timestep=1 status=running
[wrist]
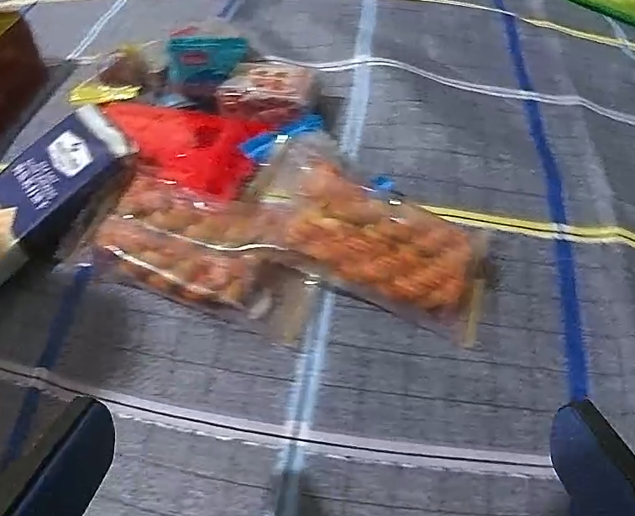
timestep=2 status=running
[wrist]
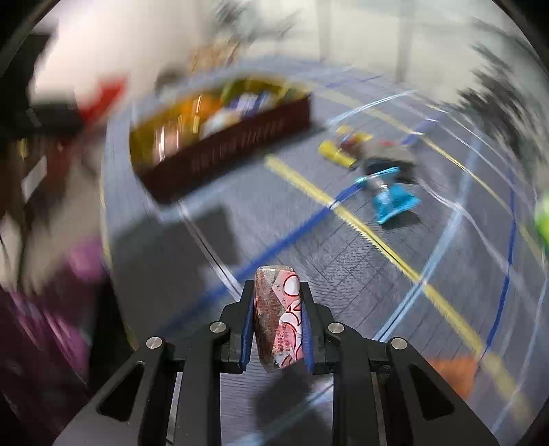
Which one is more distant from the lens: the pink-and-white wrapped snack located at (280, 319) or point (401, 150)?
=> point (401, 150)
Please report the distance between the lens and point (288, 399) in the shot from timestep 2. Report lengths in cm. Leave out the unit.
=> 10.9
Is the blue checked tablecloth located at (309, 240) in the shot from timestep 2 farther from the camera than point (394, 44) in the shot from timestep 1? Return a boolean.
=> False
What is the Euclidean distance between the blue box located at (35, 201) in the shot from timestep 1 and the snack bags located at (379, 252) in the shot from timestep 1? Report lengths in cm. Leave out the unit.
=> 15.5
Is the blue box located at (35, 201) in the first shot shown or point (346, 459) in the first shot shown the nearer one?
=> point (346, 459) in the first shot shown
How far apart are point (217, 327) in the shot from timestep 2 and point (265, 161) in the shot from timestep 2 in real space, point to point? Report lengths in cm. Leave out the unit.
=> 19.7
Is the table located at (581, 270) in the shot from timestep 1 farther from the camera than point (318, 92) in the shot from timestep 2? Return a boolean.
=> False
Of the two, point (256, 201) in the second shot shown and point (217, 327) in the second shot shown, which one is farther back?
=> point (256, 201) in the second shot shown
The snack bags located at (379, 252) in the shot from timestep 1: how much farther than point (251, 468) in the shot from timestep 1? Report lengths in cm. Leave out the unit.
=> 2.9
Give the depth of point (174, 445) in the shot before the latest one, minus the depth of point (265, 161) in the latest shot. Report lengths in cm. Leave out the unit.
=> -6.2
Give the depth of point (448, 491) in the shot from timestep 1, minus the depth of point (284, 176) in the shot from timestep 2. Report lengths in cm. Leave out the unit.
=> -5.6
